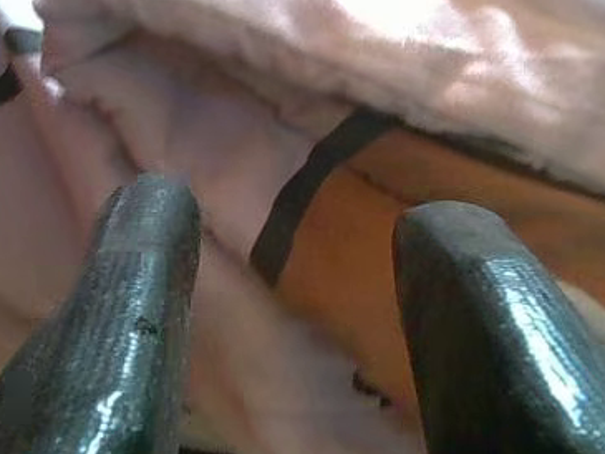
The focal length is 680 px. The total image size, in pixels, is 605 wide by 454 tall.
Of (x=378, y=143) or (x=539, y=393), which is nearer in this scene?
(x=539, y=393)

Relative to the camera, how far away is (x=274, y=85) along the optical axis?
0.611 ft

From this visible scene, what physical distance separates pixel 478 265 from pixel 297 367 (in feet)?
0.448

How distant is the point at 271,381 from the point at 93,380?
0.154 metres

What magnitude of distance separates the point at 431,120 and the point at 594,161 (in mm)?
45

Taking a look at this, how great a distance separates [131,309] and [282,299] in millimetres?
132

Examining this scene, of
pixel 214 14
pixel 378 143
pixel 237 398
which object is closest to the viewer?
pixel 214 14

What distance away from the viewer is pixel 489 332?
0.226 feet

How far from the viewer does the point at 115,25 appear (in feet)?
0.570

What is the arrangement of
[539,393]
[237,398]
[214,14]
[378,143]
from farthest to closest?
[237,398] > [378,143] > [214,14] > [539,393]

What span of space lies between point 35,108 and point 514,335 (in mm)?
168

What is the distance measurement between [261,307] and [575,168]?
0.095 metres

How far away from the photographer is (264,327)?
0.653ft

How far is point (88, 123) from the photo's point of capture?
189 millimetres

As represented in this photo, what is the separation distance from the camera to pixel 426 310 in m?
0.089

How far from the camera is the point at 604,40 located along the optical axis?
179 millimetres

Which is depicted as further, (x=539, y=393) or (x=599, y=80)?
(x=599, y=80)

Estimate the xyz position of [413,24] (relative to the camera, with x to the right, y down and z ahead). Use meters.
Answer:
(0.028, -0.052, 0.172)

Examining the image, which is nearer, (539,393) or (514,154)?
(539,393)

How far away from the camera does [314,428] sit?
8.45 inches

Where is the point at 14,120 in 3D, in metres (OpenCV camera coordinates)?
(-0.093, -0.034, 0.207)

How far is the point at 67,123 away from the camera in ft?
0.621

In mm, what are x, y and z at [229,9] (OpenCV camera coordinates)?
(-19, -55, 165)
